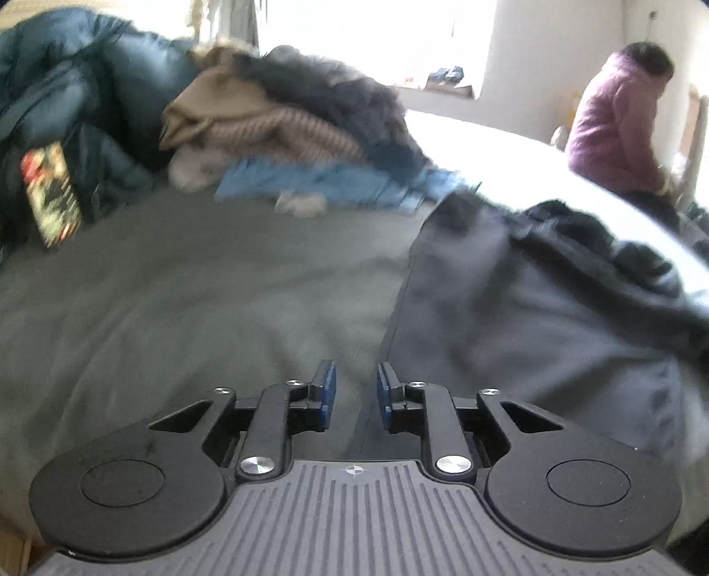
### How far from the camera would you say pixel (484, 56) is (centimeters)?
171.7cm

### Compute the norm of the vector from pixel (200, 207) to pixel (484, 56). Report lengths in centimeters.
225.5cm

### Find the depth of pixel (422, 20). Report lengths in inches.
81.7in

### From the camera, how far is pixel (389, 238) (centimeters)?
37.8cm

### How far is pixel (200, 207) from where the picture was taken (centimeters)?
40.8cm

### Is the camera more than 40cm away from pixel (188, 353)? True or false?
false

